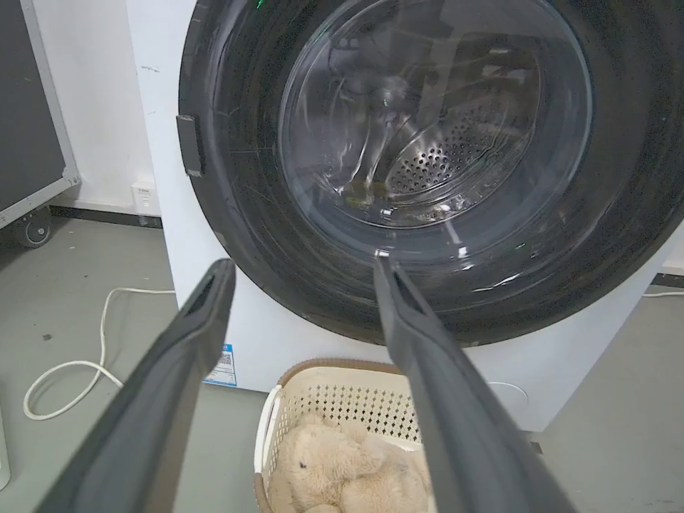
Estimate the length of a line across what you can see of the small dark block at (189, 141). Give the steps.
True span: about 6.2 cm
Edges: (185, 114), (195, 177)
Span in the image = sqrt((195 - 185)^2 + (177 - 114)^2) = 64 px
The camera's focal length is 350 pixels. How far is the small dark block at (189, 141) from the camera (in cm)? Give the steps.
Distance from the camera = focal length * true span / span in the image = 350 * 6.2 / 64 = 33.9 cm
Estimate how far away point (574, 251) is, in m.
0.347
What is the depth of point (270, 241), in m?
0.403
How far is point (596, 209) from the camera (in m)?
0.327
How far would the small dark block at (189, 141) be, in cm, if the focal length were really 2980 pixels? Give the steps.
Distance from the camera = focal length * true span / span in the image = 2980 * 6.2 / 64 = 288.7 cm
